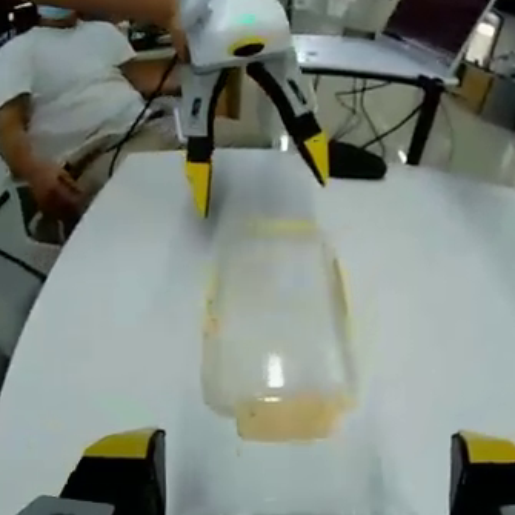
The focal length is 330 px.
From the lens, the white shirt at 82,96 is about 55.5 centimetres away.
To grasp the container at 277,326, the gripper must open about 11.3 centimetres.
